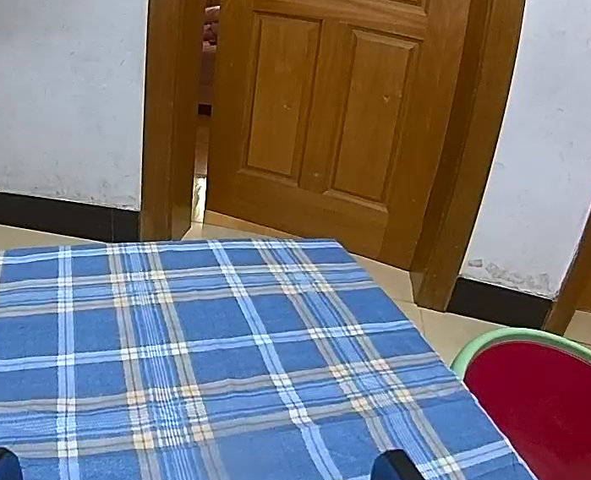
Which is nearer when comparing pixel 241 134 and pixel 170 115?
pixel 170 115

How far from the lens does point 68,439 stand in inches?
10.63

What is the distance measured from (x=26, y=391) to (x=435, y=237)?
1346 millimetres

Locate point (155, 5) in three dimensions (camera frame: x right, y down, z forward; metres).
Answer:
(-0.346, -0.641, 1.263)

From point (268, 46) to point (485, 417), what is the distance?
1.489 m

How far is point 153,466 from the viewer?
268 mm

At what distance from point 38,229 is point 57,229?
0.250ft

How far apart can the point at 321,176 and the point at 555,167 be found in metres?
0.762

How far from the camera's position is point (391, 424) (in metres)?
0.335

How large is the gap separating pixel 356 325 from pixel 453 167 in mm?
1105

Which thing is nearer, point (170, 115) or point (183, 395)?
point (183, 395)

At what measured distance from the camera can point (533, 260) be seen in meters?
1.471

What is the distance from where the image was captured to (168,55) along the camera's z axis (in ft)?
4.356

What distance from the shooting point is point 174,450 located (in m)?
0.282

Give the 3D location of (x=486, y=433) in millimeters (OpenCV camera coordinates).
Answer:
(145, 134, 344)

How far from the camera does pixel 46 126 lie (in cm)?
144.8

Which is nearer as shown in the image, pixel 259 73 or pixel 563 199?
pixel 563 199

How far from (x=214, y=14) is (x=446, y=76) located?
80.8 centimetres

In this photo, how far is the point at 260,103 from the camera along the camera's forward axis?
67.17 inches

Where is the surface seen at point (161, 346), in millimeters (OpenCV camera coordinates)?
(-98, 77, 367)

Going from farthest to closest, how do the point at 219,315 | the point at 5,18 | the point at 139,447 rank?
the point at 5,18, the point at 219,315, the point at 139,447

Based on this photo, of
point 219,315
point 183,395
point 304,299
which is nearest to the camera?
point 183,395

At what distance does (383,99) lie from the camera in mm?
1576
